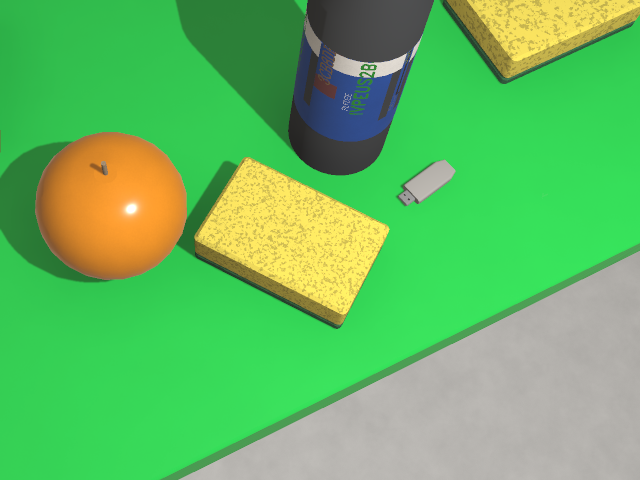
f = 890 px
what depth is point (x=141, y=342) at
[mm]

482

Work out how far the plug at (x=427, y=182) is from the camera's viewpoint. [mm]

537

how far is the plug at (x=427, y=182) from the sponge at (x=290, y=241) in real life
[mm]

102

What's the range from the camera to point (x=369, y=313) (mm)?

504

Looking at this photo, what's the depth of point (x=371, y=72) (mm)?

442

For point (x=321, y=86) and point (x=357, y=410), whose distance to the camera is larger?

point (x=357, y=410)

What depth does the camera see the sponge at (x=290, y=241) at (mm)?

487

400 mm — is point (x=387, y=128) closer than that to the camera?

No.

